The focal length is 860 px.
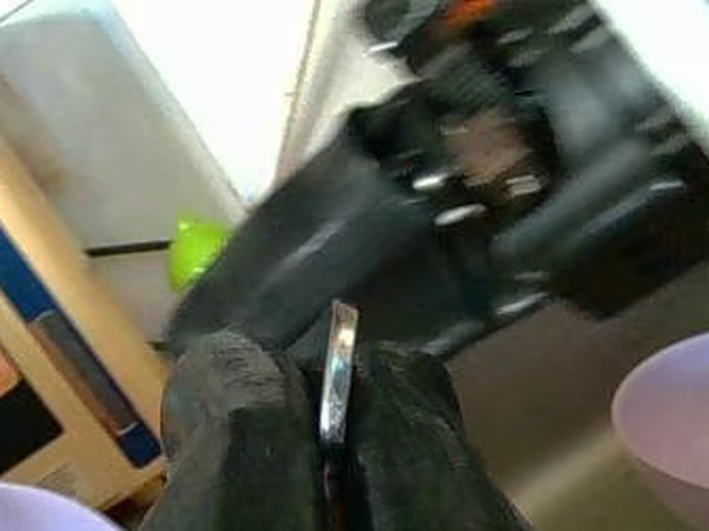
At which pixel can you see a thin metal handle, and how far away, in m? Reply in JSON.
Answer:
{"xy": [338, 369], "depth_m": 0.085}

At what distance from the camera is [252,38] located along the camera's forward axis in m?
0.547

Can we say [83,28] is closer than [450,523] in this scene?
No

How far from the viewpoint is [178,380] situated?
9.0cm

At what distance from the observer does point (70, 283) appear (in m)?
0.382

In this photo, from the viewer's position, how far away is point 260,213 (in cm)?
15.8

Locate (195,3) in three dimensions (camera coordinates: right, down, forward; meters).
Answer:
(-0.101, -0.164, 0.540)

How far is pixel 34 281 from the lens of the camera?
373mm

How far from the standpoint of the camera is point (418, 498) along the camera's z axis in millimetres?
67

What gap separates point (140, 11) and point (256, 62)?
0.078 metres

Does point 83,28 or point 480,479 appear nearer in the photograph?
point 480,479

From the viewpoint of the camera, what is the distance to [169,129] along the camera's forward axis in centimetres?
53.7

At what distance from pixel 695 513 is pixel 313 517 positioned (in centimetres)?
35.7

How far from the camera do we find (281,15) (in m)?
0.550

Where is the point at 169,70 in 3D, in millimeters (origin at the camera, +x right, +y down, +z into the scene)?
(-117, -122, 537)

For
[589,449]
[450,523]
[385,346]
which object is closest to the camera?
[450,523]

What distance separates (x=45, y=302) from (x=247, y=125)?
0.215 metres

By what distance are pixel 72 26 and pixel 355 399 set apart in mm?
500
